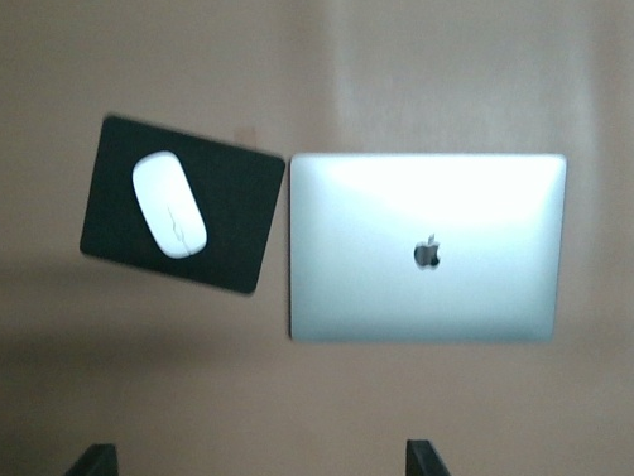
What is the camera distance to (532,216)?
0.556m

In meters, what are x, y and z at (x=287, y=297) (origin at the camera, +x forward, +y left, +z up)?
(0.557, 0.034, -0.068)

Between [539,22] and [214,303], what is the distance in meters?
0.467

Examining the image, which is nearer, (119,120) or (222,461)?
(119,120)

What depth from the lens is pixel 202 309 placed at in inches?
21.84

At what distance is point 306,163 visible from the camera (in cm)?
54.1

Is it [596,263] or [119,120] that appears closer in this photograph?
[119,120]

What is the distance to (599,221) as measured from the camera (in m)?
0.563

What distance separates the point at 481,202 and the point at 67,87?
1.543 ft

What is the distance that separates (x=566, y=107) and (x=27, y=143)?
0.592 metres

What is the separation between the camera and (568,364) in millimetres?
578

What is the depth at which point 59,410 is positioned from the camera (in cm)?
55.9

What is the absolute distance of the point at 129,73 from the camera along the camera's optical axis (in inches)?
20.79

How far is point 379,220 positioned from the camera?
549mm

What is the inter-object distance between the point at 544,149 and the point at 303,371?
0.368 m

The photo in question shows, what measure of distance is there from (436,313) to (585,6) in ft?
1.187

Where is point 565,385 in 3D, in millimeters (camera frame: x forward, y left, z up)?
(580, -294, -176)

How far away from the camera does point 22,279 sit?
0.543 m

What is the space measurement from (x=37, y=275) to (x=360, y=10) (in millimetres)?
463

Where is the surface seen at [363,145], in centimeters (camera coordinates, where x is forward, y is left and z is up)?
(54.5, -5.0, 10.0)
